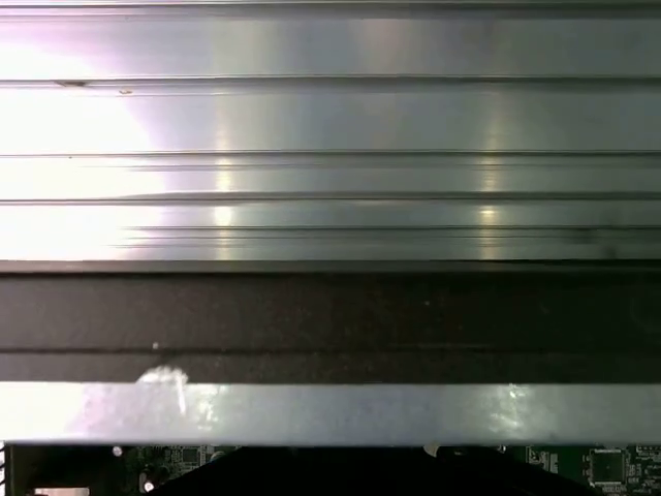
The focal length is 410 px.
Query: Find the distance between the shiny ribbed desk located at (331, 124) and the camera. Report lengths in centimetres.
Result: Approximately 21.8cm
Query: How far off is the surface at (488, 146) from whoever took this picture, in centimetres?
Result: Approximately 21.7cm
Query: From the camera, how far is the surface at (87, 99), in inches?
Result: Approximately 8.5in
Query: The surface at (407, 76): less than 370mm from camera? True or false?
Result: True
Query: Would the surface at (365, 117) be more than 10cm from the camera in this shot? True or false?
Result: True
